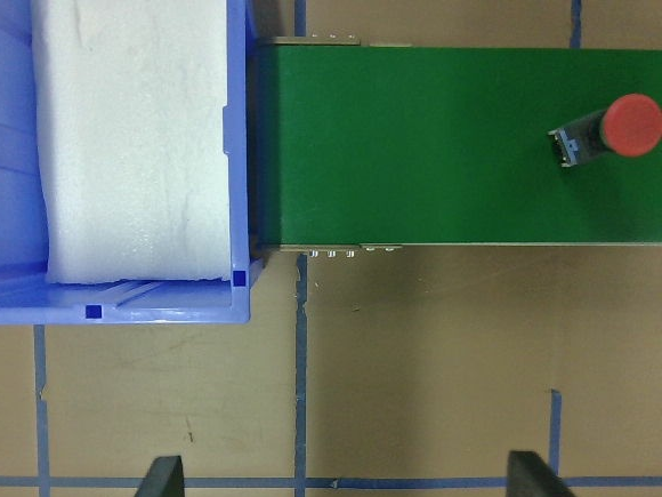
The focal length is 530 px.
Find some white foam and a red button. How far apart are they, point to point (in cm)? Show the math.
White foam: at (130, 71), depth ≈ 43.2 cm
Red button: at (632, 119), depth ≈ 32.5 cm
Gap across the image ≈ 35.0 cm
Depth gap = 43.2 - 32.5 = 10.7 cm
Distance = √(gap across the image² + depth gap²) = √(35.0² + 10.7²) = 36.6 cm
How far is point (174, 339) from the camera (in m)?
0.485
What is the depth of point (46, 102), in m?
0.432
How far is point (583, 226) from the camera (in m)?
0.404
